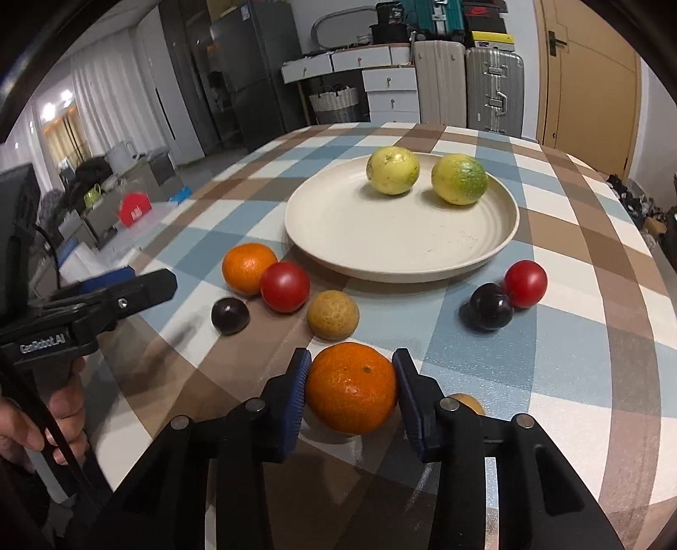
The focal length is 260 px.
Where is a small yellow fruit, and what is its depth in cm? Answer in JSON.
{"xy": [332, 316], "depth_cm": 13.6}
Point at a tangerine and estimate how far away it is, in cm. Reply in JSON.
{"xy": [351, 386], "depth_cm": 9.4}
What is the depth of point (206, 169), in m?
2.265
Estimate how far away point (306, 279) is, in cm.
16.2
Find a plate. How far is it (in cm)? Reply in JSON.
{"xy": [365, 233], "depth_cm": 21.0}
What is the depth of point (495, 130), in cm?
116.6
